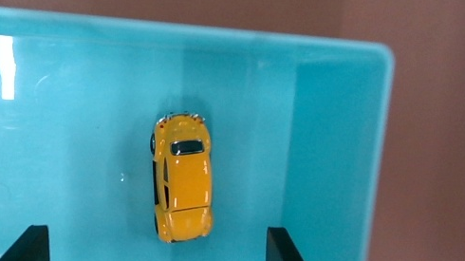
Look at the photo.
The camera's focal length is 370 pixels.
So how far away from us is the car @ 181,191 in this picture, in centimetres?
27.1 cm.
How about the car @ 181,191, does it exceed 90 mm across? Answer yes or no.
No.
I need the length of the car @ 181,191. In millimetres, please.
96 mm.
